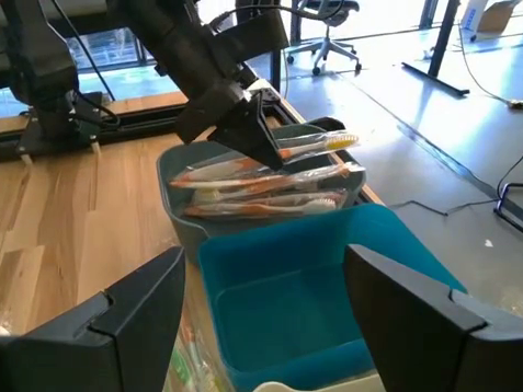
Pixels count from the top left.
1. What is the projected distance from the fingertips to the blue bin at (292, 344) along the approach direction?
Around 140 millimetres to go.
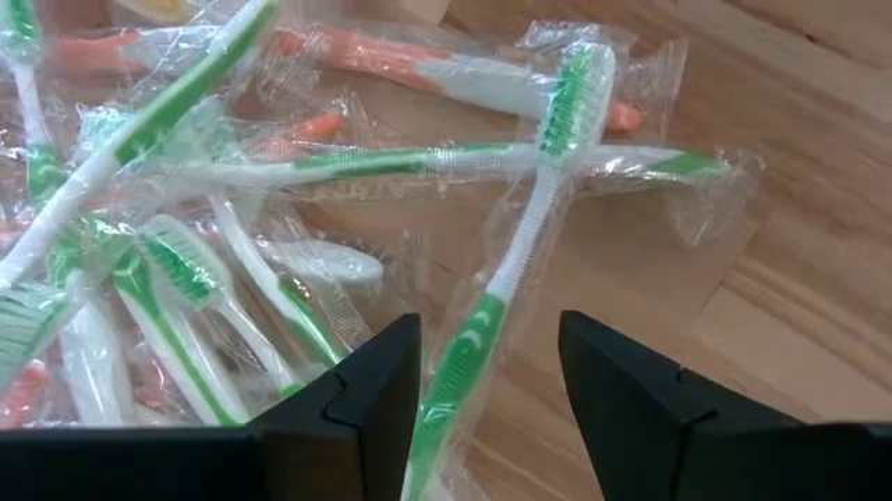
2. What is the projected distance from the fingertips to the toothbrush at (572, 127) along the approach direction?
Around 31 millimetres to go.
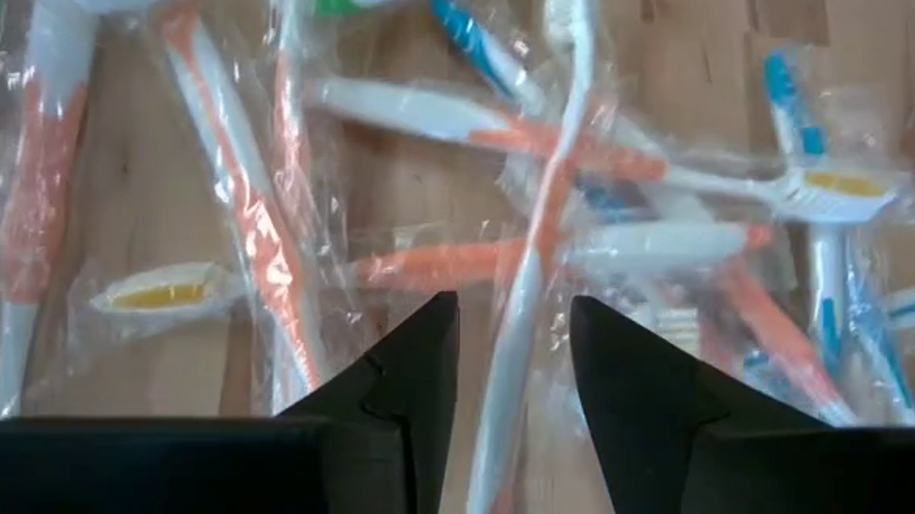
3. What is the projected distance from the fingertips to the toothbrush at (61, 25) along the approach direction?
Around 52 millimetres to go.
